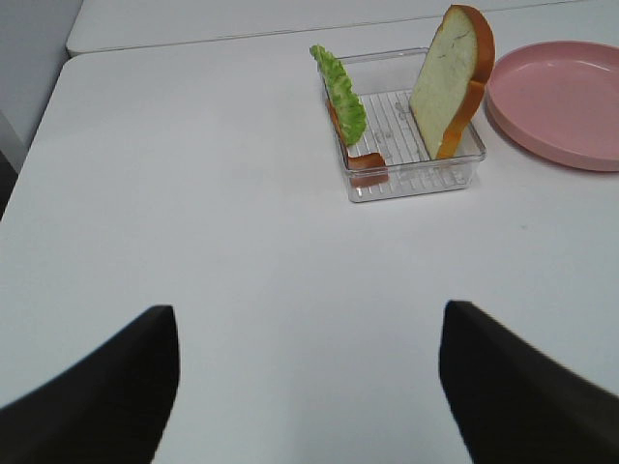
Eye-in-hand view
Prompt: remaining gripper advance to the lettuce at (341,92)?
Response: 16 in.

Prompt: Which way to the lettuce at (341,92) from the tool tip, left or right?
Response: Right.

